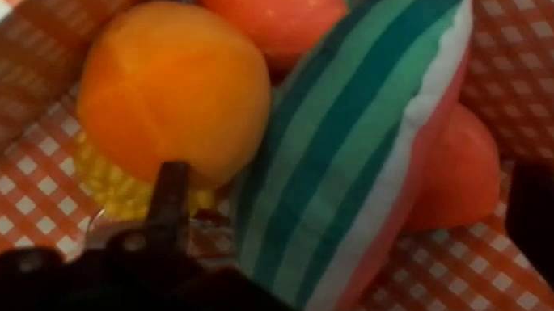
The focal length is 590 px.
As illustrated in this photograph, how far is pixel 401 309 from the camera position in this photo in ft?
0.732

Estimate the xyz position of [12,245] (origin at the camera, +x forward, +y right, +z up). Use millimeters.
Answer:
(212, -96, -33)

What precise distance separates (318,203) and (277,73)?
0.042 m

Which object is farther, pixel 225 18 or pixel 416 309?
pixel 416 309

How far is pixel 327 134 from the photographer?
0.162 m

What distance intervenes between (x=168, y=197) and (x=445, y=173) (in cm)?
10.2

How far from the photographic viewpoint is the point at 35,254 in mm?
108

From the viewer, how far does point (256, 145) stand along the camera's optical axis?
0.562 ft

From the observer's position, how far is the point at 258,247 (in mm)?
182

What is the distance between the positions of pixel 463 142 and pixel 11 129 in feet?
0.480

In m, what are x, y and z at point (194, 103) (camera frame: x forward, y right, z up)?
(0.152, -0.021, 0.013)

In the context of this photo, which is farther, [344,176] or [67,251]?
[67,251]

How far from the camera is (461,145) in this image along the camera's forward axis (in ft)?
0.651

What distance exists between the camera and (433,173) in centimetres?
19.8

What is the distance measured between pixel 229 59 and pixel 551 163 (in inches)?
4.92

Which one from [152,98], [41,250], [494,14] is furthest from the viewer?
[494,14]

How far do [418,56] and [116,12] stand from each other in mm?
84

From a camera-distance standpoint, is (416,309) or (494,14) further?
(416,309)

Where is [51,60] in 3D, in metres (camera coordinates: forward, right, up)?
(0.156, -0.061, 0.026)

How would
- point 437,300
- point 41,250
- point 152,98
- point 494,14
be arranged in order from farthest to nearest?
point 437,300 → point 494,14 → point 152,98 → point 41,250

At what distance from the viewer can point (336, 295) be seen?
0.600 feet

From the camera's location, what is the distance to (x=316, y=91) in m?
0.165

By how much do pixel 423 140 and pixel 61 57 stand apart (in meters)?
0.101
